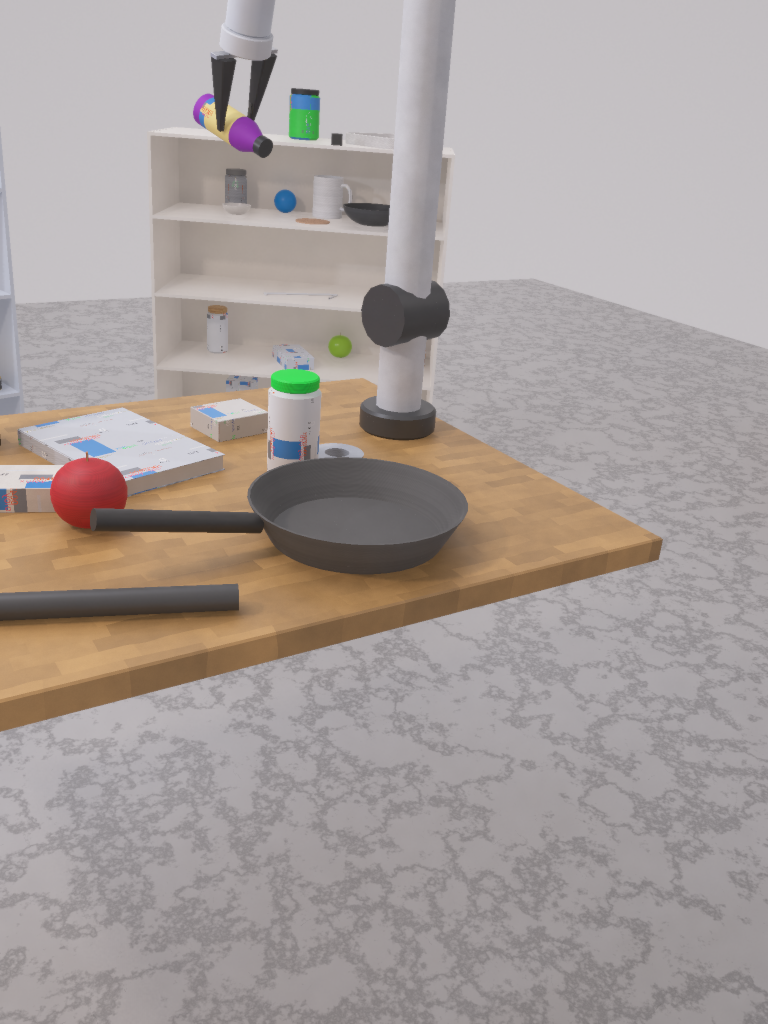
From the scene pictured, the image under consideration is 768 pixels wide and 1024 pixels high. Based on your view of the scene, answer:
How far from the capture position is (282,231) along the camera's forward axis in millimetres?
2971

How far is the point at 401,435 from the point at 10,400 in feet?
4.734

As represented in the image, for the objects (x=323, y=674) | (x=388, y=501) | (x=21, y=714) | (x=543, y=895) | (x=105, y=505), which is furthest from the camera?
(x=323, y=674)

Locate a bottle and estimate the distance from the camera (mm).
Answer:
(234, 127), 1474 mm

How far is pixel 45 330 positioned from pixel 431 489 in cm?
417.4

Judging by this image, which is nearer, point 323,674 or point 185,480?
point 185,480

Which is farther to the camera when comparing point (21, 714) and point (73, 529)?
point (73, 529)

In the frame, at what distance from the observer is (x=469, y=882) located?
1.652 m

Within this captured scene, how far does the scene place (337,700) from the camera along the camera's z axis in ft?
6.926

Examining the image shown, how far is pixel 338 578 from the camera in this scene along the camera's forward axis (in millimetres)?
971

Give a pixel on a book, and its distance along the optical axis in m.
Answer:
[125,447], 1.205 m

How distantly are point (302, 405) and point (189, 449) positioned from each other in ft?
0.558

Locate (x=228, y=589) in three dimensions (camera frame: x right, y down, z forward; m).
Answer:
(-0.143, 0.071, 0.885)

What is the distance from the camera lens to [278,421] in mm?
1156

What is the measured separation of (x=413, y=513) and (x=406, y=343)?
309 mm

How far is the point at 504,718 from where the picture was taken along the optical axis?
6.866 ft

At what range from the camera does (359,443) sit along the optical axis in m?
1.338

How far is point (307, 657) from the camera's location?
2259 mm

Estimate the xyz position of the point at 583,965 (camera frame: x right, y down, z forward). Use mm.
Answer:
(312, 710, 1511)
